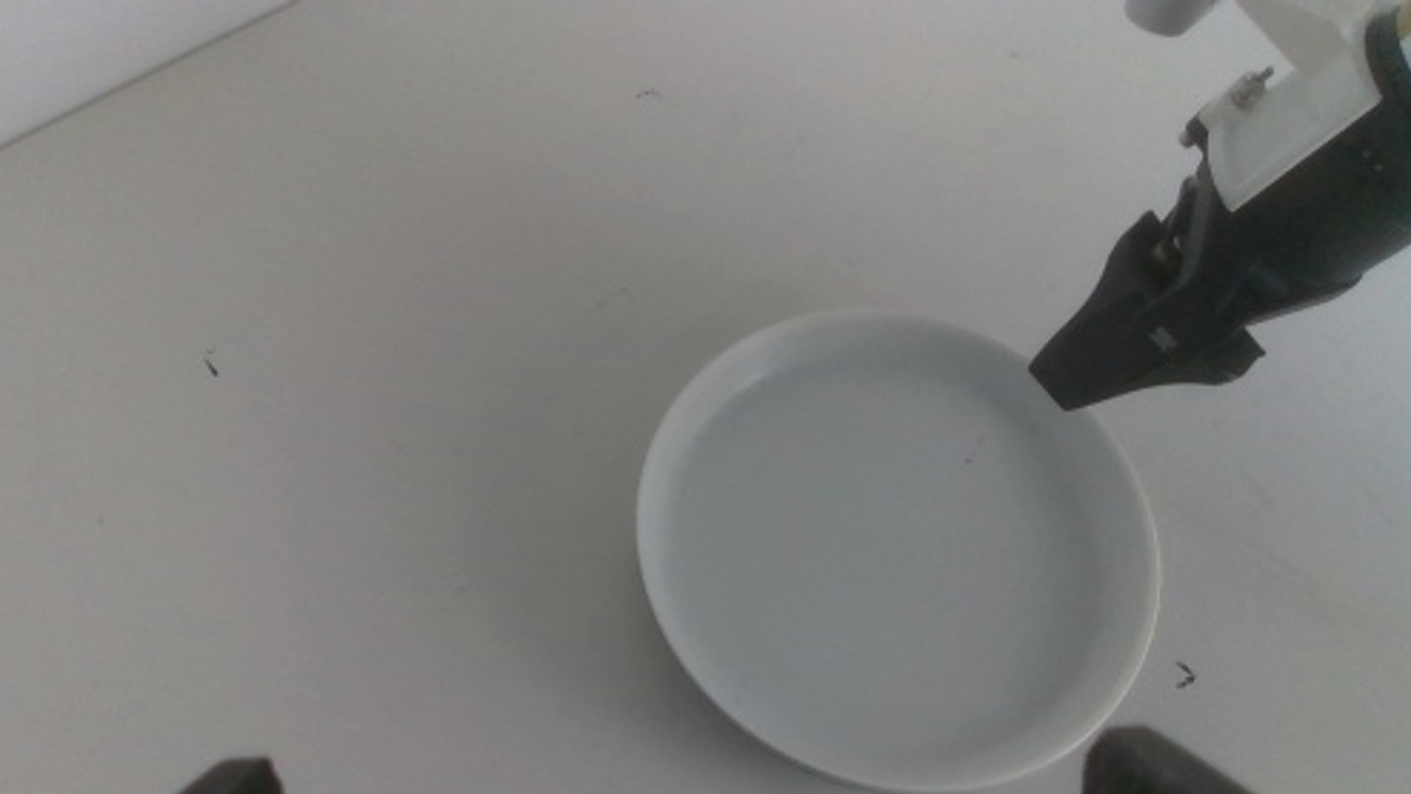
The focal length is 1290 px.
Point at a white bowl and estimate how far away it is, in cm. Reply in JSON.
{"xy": [898, 529], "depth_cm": 48.9}
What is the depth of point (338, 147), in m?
0.588
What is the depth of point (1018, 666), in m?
0.459
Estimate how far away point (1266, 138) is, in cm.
35.5
